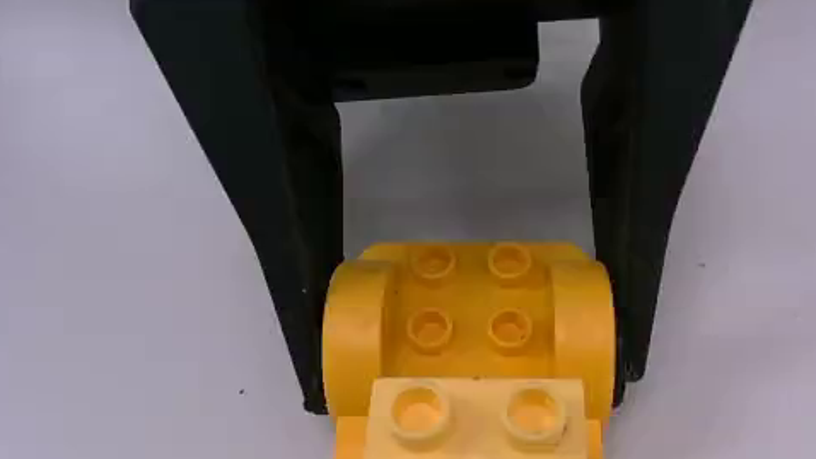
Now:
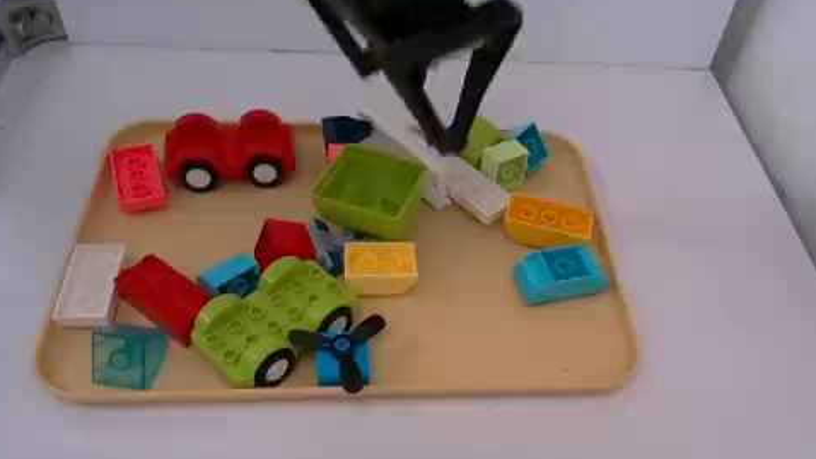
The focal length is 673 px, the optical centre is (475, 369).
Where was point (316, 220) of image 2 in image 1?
out of view
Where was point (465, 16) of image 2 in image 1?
moved
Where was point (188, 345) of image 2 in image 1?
out of view
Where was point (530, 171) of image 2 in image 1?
out of view
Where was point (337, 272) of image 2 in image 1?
out of view
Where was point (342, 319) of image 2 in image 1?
out of view
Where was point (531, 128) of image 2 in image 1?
out of view
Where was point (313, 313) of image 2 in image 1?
out of view
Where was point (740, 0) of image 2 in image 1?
out of view
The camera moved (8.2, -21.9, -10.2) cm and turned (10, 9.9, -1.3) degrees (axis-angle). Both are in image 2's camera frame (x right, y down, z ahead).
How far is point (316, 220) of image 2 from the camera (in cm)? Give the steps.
Same point in image 1: out of view, so can't triangulate
Depth ≈ 48.9 cm
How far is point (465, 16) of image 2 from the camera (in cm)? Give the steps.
Same point in image 1: it moved, so can't triangulate
Depth ≈ 28.7 cm
